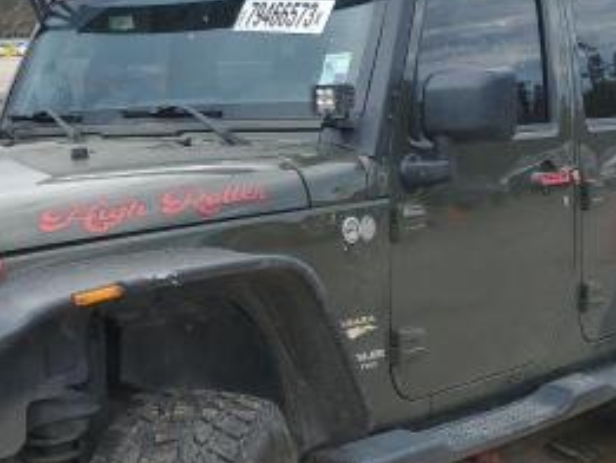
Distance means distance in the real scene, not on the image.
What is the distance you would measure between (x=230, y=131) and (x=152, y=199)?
2.59 feet

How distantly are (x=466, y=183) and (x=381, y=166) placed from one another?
0.41 meters

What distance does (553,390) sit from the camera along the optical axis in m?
4.16

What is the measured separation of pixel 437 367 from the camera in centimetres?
368

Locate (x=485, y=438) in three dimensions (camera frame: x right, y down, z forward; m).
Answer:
(0.52, 0.61, 3.63)

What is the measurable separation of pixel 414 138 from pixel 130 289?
4.43ft

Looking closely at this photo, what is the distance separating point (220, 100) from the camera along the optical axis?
3.73 m

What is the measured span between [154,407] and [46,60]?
2.05m

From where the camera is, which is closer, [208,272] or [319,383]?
[208,272]

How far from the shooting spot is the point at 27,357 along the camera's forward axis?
2.52 m

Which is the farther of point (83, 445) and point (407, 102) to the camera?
point (407, 102)

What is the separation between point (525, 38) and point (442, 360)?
1.23 metres

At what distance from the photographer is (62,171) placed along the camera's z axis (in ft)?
10.3

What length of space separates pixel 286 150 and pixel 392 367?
2.26 ft

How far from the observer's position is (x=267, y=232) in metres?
3.08

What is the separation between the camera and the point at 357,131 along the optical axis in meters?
3.48

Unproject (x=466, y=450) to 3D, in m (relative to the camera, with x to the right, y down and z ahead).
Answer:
(0.45, 0.62, 3.52)

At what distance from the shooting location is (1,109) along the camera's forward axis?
443cm

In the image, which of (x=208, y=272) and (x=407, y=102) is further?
(x=407, y=102)

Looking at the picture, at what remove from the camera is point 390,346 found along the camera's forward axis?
11.4 feet

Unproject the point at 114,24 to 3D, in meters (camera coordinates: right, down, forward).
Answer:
(-0.65, -0.70, 4.12)
